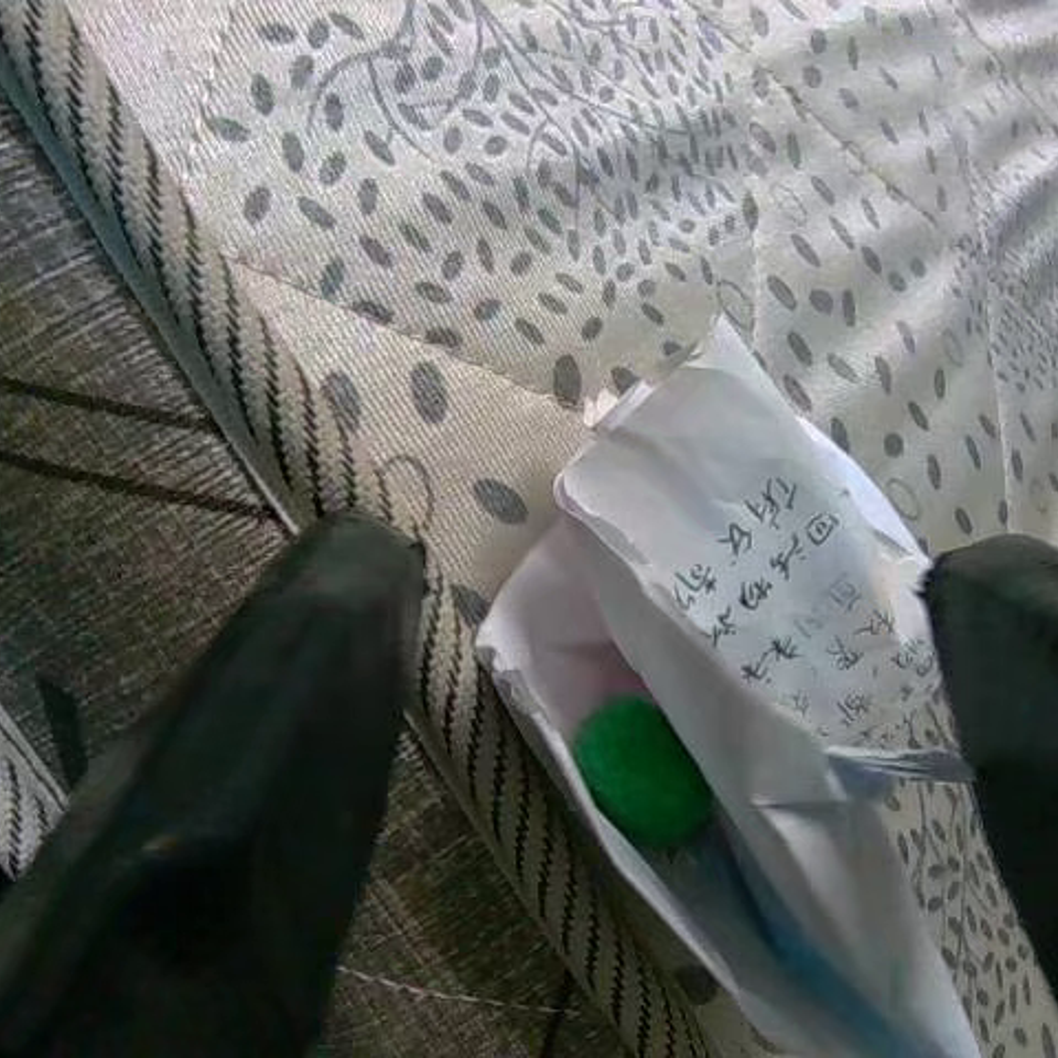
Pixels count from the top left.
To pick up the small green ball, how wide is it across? To grasp the small green ball, the gripper must open about 1.2 cm.
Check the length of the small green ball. The true length of the small green ball, not its pixel size, is 1.8 cm.
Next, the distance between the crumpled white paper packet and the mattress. The vector from the crumpled white paper packet to the mattress has a length of 15.4 cm.
